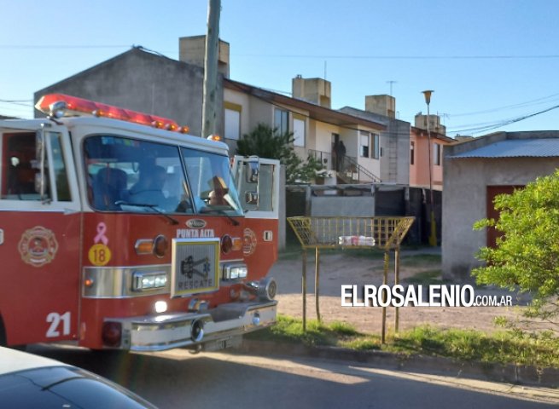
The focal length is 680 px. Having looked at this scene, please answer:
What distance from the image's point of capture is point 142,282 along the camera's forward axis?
653 centimetres

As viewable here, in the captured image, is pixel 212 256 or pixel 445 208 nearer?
pixel 212 256

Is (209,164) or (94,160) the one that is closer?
(94,160)

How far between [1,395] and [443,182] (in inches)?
557

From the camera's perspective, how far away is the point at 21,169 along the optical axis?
628cm

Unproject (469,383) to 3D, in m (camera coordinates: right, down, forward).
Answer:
(2.07, 1.96, 7.46)

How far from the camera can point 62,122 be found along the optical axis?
21.0 feet

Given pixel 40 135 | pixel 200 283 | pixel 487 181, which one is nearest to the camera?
pixel 40 135

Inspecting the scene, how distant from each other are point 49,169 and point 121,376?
265cm

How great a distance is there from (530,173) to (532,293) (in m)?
8.05

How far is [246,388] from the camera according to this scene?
7.21 m

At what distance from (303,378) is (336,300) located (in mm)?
5782

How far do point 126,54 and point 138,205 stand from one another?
23.0 metres

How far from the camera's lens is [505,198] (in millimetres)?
7559

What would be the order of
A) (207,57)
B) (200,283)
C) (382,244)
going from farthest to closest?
(207,57) → (382,244) → (200,283)

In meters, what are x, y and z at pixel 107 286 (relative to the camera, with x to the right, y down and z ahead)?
(-1.60, 0.76, 6.36)

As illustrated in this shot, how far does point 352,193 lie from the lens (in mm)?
26203

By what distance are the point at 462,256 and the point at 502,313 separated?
13.3ft

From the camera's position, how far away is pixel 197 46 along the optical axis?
3048 cm

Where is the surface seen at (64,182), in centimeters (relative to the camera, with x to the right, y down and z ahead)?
(-199, -20, 635)

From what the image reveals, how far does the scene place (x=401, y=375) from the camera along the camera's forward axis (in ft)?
25.6

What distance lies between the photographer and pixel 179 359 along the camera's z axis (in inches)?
340
